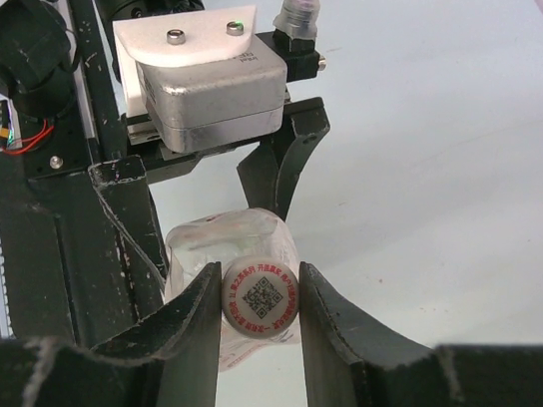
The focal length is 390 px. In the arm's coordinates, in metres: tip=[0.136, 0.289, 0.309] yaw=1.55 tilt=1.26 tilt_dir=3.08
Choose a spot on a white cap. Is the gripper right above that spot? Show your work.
White cap: pixel (260, 298)
Where the gripper would land: (260, 269)
Offset right in the image ≈ -0.002 m
Offset up in the image ≈ -0.012 m
Image right, in the arm's axes = (cos(yaw), sin(yaw)) = (cos(1.55), sin(1.55)) = (0.021, 1.000)
Image up, in the arm's axes = (-sin(yaw), cos(yaw)) = (-1.000, 0.021)
Move = offset right × image right + offset up × image up = -0.002 × (0.021, 1.000) + (-0.012) × (-1.000, 0.021) = (0.012, -0.002) m
Target = tip + move = (0.136, 0.289) + (0.012, -0.002) = (0.148, 0.287) m
Length of the move = √(0.012² + (-0.002)²) = 0.012 m
Lined up (within 0.02 m)? 0.012 < 0.02, so yes
